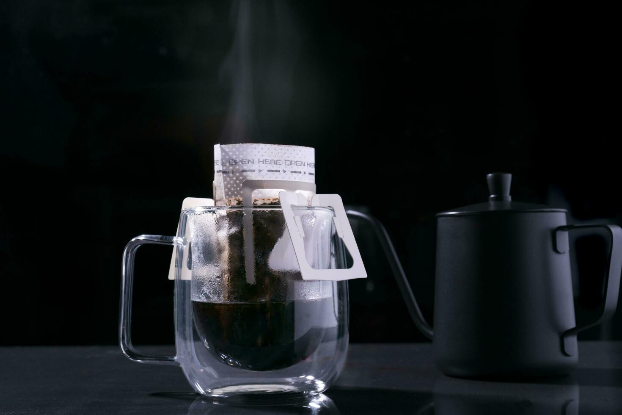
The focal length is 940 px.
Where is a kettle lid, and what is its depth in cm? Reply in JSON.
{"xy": [498, 200], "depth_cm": 58.9}
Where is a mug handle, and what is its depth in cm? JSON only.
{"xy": [127, 301], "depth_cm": 54.4}
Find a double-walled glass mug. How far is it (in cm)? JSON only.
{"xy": [250, 301], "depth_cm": 50.4}
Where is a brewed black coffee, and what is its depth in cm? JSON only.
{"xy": [262, 331], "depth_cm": 50.5}
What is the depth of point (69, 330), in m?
0.769
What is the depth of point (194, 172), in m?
0.765
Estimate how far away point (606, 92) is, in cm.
77.3
